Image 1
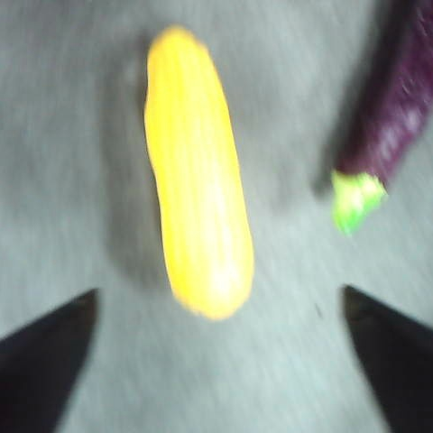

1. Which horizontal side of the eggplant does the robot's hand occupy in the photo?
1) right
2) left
2) left
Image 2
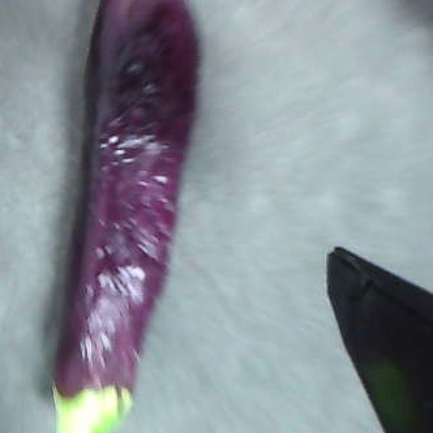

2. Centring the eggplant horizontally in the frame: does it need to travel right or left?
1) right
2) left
1) right
